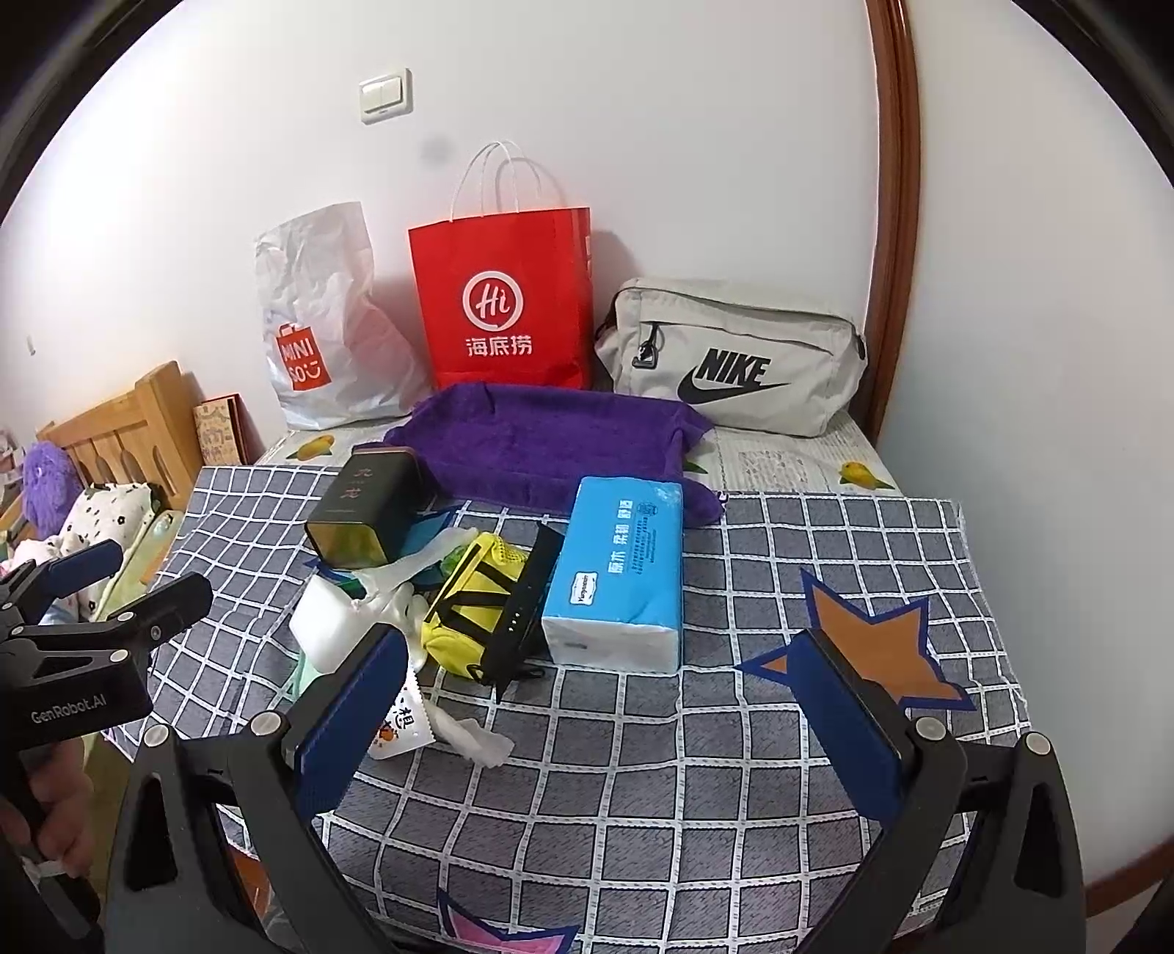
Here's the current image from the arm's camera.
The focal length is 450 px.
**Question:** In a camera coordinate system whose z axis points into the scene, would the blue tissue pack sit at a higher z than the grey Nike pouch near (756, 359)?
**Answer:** no

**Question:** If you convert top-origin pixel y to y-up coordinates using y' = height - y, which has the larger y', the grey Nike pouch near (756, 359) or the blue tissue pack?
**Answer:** the grey Nike pouch

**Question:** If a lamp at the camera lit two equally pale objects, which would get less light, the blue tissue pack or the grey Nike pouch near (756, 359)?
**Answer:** the grey Nike pouch

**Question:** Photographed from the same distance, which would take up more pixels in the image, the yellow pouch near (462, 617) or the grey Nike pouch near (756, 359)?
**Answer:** the grey Nike pouch

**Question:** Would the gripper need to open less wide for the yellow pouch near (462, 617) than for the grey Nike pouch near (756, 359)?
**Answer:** yes

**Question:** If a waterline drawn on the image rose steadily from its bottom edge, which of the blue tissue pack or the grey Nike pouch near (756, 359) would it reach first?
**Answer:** the blue tissue pack

